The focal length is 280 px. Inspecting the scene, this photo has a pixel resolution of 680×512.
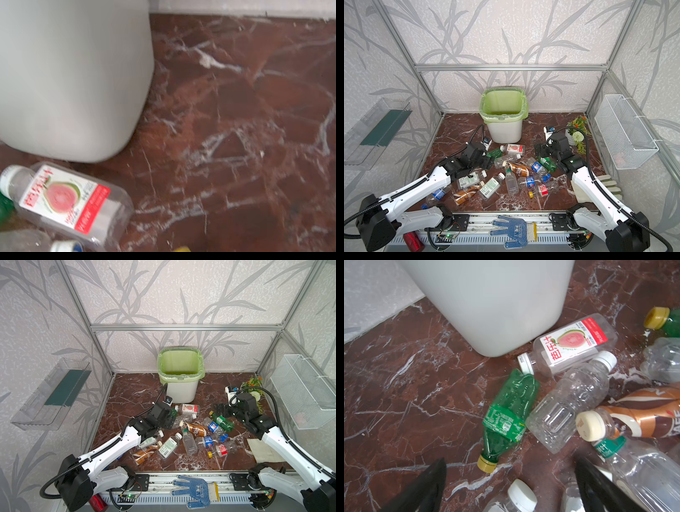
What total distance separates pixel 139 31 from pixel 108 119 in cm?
10.8

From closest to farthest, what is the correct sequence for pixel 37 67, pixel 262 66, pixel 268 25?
pixel 37 67, pixel 262 66, pixel 268 25

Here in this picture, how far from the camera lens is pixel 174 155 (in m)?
0.355

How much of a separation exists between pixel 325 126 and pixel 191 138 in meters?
0.163

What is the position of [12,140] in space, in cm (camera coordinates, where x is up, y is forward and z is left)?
(-1.8, 34.5, 19.5)

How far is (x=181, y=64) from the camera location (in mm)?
445

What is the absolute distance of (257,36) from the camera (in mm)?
456

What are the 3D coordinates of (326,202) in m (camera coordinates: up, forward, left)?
(-0.078, 0.299, -0.170)

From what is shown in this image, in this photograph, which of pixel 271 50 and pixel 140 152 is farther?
pixel 271 50

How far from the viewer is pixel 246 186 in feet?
1.050

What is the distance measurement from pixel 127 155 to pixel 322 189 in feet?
0.762

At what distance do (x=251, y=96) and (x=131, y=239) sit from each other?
0.237m

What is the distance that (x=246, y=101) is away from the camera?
389mm

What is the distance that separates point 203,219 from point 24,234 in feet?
0.618

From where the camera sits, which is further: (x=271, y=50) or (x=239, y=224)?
(x=271, y=50)

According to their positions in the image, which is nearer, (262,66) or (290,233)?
(290,233)

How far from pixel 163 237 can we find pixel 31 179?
0.162 m

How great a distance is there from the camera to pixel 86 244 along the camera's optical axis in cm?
27.6

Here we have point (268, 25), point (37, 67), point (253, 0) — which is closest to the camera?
point (37, 67)

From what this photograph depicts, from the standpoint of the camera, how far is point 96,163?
1.194ft

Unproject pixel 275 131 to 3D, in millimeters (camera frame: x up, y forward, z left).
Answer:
(-9, 357, -133)

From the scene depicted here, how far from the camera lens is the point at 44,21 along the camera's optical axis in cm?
22.0

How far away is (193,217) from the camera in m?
0.307
